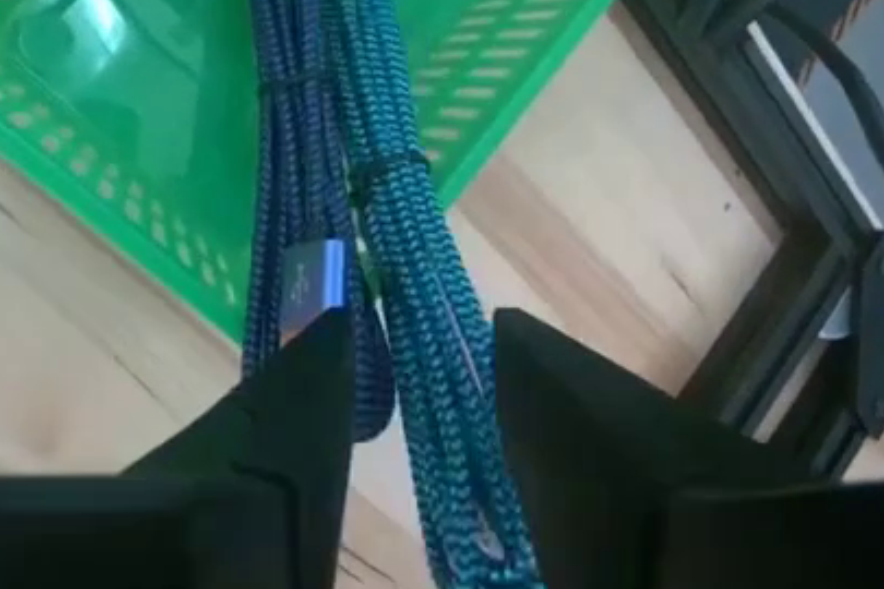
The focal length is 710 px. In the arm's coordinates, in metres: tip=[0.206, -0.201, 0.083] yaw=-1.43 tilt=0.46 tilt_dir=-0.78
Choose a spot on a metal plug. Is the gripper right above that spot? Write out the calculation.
Metal plug: pixel (311, 278)
Spot straight below the gripper: (394, 316)
Error right in the image ~ -0.010 m
Error up in the image ~ 0.006 m
Image right, in the arm's axes = (cos(yaw), sin(yaw)) = (cos(-1.43), sin(-1.43)) = (0.140, -0.990)
Image up, in the arm's axes = (-sin(yaw), cos(yaw)) = (0.990, 0.140)
Move = error right * image right + error up * image up = -0.010 * (0.140, -0.990) + 0.006 * (0.990, 0.140) = (0.005, 0.011) m
Goal = tip + move = (0.206, -0.201) + (0.005, 0.011) = (0.211, -0.190) m
Length of the move = sqrt(0.005**2 + 0.011**2) = 0.012 m
Lined up (within 0.02 m)? 0.012 < 0.02, so yes
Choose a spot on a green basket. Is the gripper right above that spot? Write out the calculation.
Green basket: pixel (94, 55)
Spot straight below the gripper: (394, 316)
Error right in the image ~ -0.044 m
Error up in the image ~ 0.052 m
Image right, in the arm's axes = (cos(yaw), sin(yaw)) = (cos(-1.43), sin(-1.43)) = (0.140, -0.990)
Image up, in the arm's axes = (-sin(yaw), cos(yaw)) = (0.990, 0.140)
Move = error right * image right + error up * image up = -0.044 * (0.140, -0.990) + 0.052 * (0.990, 0.140) = (0.045, 0.051) m
Goal = tip + move = (0.206, -0.201) + (0.045, 0.051) = (0.251, -0.150) m
Length of the move = sqrt(0.045**2 + 0.051**2) = 0.068 m
Lined up (within 0.02 m)? 0.068 >= 0.02, so no
